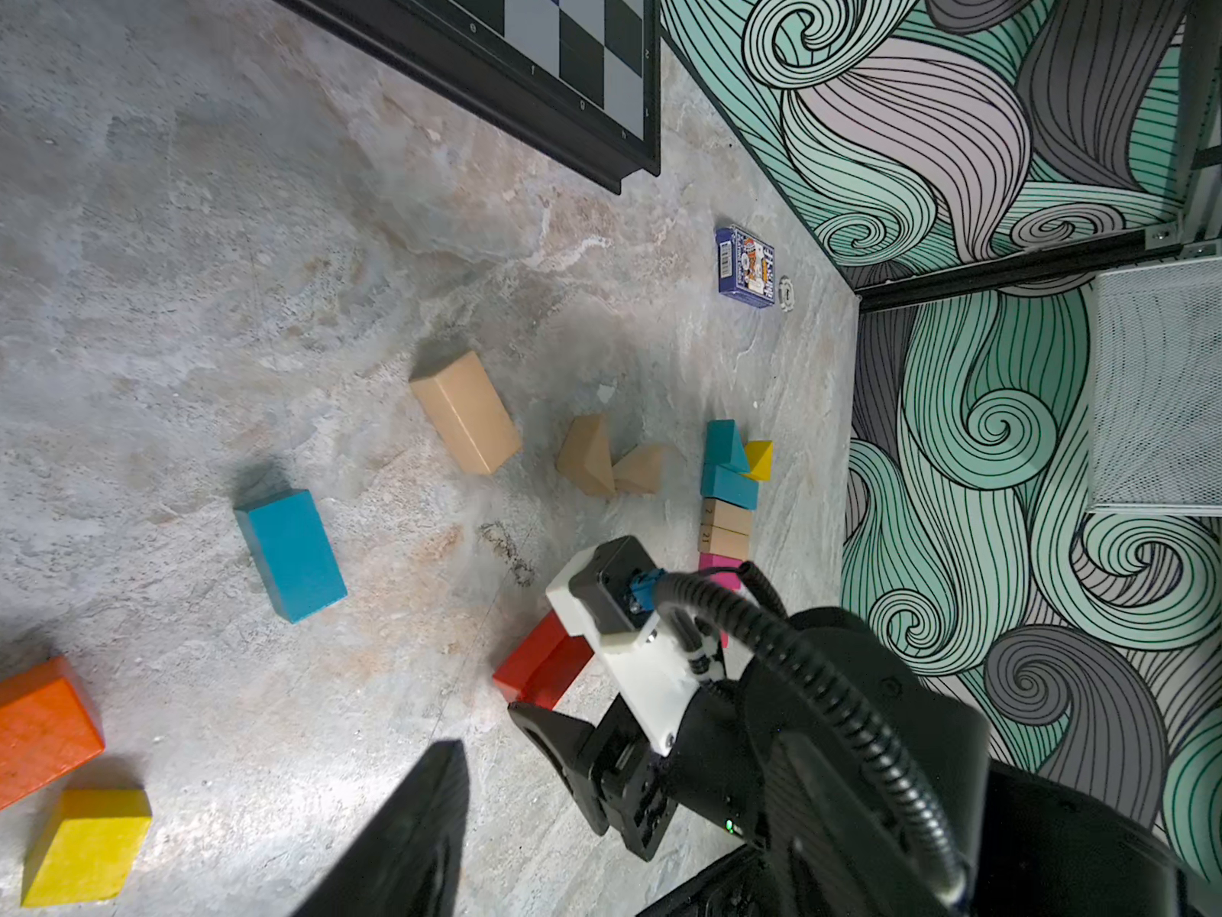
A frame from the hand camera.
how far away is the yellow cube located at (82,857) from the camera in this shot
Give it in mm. about 176 millimeters
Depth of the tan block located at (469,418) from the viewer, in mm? about 279 millimeters
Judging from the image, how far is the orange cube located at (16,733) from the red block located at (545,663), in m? about 0.217 meters
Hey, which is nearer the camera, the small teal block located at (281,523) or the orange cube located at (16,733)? the orange cube
